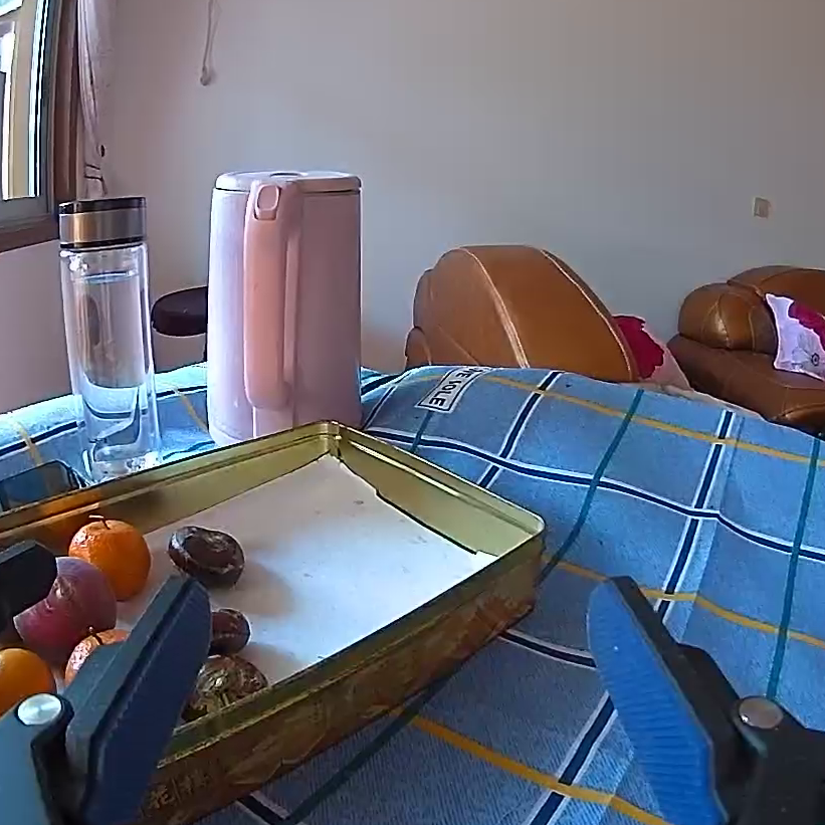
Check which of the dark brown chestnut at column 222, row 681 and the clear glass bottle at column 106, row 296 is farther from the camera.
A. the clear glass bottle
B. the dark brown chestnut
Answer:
A.
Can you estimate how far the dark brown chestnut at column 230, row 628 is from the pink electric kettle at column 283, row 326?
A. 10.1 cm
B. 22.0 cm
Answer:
B.
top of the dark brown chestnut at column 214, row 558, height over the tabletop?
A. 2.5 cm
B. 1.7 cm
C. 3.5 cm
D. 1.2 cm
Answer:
C.
